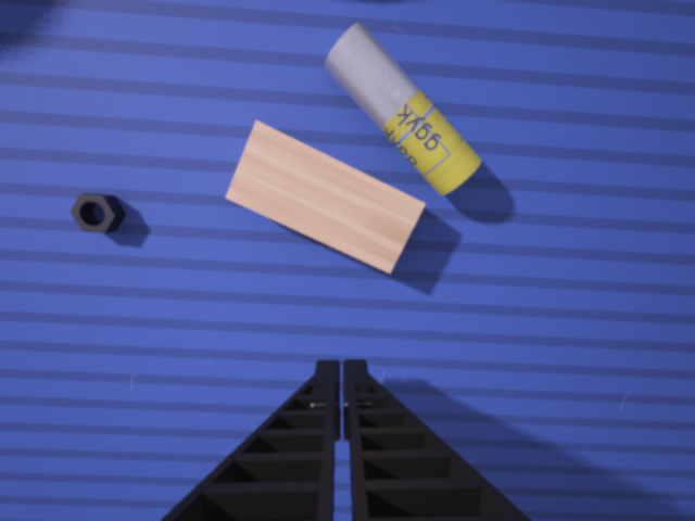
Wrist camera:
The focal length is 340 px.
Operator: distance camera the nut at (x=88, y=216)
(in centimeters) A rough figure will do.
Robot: It's roughly 15 cm from the lens.
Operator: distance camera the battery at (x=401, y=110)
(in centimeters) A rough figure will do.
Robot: It's roughly 13 cm from the lens.
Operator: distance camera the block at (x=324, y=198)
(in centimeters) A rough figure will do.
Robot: It's roughly 14 cm from the lens.
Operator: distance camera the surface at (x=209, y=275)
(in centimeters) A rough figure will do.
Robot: It's roughly 16 cm from the lens.
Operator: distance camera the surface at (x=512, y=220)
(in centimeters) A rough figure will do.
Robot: It's roughly 16 cm from the lens.
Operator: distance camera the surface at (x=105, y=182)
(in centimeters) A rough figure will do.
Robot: It's roughly 15 cm from the lens.
